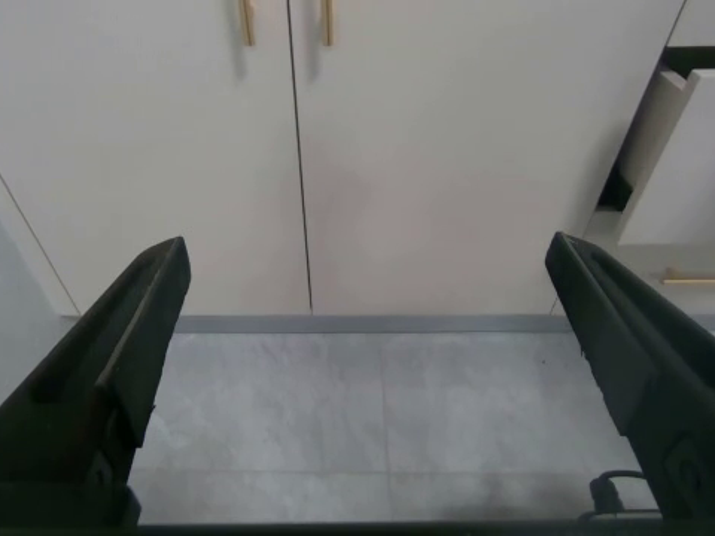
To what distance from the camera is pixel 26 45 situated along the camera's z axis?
1.646ft

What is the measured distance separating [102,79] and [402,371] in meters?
0.672

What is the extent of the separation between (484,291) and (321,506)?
1.412 ft

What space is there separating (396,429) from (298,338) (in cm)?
27.6

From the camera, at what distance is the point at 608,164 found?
646 millimetres

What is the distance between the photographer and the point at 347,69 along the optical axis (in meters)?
0.540

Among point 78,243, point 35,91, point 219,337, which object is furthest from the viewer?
point 219,337

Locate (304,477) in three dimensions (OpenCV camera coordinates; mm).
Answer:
(-84, 329, 757)

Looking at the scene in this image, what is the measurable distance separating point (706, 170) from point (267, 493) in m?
0.750

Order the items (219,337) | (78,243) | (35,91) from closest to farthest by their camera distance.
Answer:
(35,91) < (78,243) < (219,337)

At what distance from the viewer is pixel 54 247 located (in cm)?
71.0

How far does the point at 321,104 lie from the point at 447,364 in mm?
559

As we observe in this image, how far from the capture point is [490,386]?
888mm

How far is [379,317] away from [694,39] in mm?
626

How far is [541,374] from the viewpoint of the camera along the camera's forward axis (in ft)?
2.964

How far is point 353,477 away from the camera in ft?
2.486

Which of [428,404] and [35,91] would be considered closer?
[35,91]

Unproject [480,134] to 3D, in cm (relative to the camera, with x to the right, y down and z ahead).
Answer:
(15.0, -16.4, 60.6)

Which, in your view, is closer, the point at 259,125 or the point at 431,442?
the point at 259,125

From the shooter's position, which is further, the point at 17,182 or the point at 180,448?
the point at 180,448

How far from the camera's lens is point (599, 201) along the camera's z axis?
0.707 metres

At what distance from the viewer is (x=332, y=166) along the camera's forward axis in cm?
63.1

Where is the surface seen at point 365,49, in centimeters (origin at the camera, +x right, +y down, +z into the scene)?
(0.8, -23.6, 52.7)
